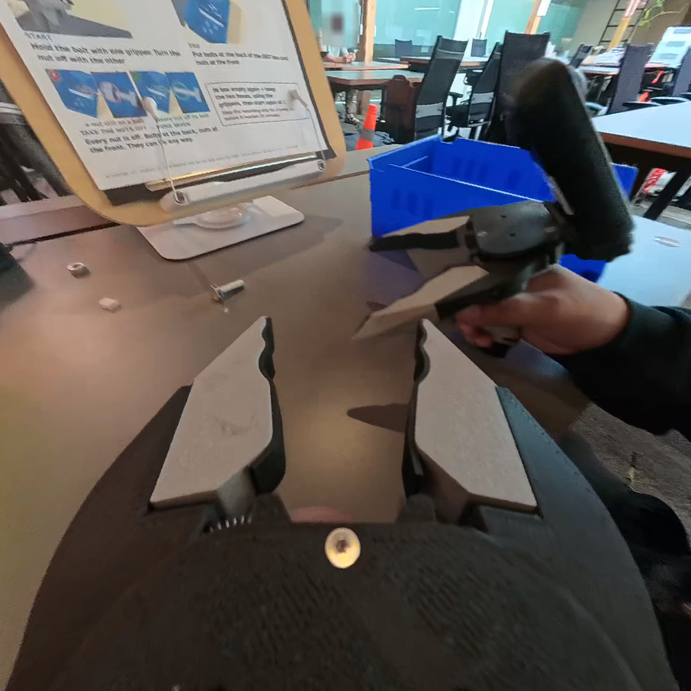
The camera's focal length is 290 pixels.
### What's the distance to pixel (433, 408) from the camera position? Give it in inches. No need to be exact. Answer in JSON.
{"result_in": 3}

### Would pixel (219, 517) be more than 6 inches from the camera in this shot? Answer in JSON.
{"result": false}

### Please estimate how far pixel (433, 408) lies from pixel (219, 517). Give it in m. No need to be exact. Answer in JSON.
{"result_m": 0.06}

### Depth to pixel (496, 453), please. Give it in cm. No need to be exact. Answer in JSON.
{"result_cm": 7}

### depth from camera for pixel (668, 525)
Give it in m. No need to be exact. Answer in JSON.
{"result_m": 0.28}

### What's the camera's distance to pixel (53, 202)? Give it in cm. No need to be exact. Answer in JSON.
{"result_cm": 50}

